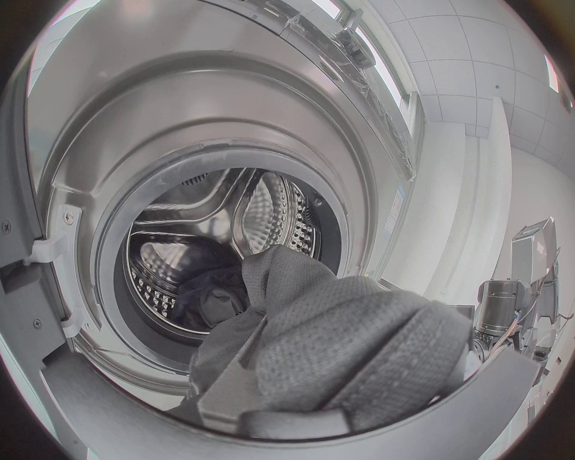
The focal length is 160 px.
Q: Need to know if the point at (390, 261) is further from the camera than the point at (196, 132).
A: yes
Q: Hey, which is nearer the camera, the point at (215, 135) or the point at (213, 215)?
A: the point at (215, 135)
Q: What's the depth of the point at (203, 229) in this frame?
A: about 37.7cm
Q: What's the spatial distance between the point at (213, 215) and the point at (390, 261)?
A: about 251.1cm
